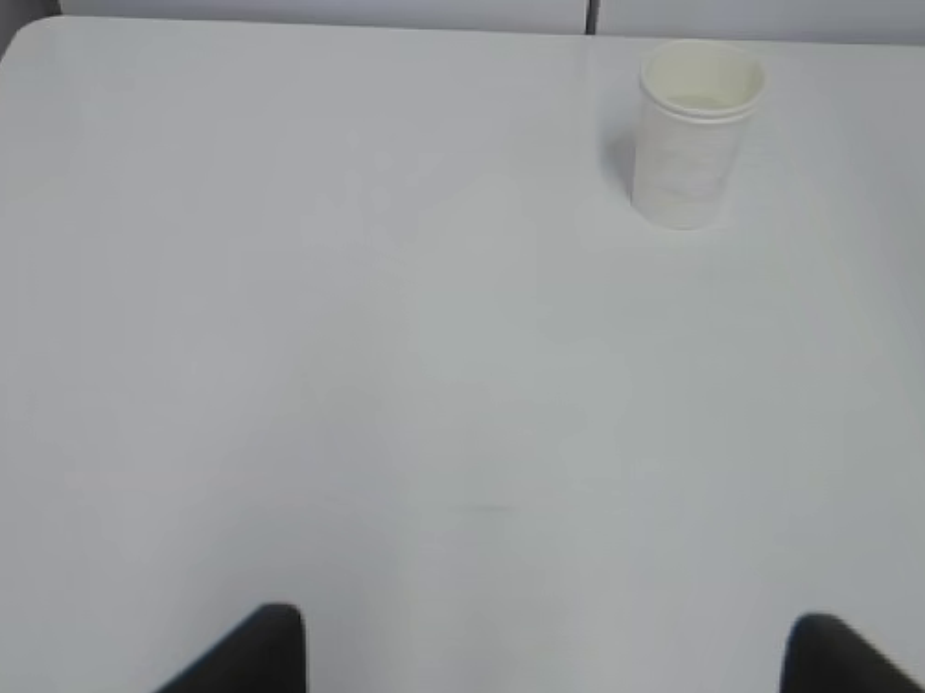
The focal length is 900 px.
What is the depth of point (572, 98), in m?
0.628
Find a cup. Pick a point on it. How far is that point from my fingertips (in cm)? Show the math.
Where the fingertips would meet: at (553, 651), depth ~ 12.0 cm
Cup: at (702, 83), depth ~ 53.1 cm
Forward = object depth - fingertip depth = 53.1 - 12.0 = 41.1 cm
Right of the fingertips ~ 9.5 cm
Down from the fingertips ~ -22.3 cm
Distance = sqrt(forward**2 + right**2 + down**2) = sqrt(41.1**2 + 9.5**2 + (-22.3)**2) = 47.7 cm
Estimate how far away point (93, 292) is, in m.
0.479
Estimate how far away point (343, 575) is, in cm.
38.6
